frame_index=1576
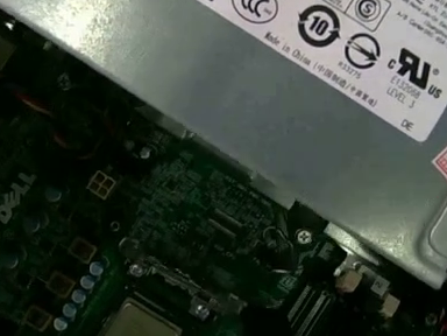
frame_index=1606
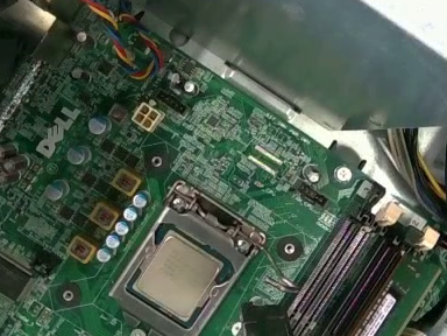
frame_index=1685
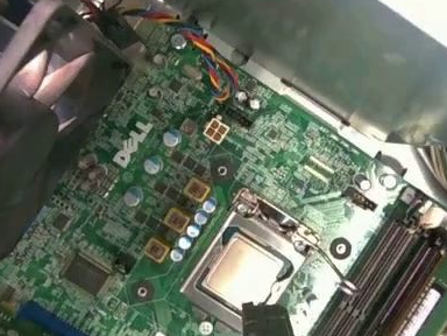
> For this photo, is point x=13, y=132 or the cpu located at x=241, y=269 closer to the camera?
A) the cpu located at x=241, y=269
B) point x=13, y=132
B) point x=13, y=132
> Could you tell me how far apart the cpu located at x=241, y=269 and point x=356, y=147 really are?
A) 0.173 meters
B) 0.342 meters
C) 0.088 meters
C) 0.088 meters
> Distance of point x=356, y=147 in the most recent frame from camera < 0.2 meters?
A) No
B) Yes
A) No
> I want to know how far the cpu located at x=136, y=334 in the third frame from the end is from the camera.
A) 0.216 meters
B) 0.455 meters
A) 0.216 meters
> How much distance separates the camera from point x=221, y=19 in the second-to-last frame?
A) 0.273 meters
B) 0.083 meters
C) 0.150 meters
C) 0.150 meters
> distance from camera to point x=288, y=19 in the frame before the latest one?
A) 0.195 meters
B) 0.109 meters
B) 0.109 meters
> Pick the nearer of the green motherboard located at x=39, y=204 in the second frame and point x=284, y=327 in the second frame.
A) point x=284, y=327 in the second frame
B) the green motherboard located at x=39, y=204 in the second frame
A) point x=284, y=327 in the second frame
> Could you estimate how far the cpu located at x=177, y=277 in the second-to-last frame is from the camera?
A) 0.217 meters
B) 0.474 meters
A) 0.217 meters
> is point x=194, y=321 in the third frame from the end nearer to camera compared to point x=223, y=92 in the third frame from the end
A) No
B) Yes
A) No
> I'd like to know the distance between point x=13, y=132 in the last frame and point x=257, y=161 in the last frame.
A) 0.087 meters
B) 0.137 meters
B) 0.137 meters
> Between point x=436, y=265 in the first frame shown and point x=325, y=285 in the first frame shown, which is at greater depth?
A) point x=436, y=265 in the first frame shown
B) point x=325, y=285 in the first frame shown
B) point x=325, y=285 in the first frame shown
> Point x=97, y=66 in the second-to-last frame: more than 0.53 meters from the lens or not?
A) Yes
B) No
B) No
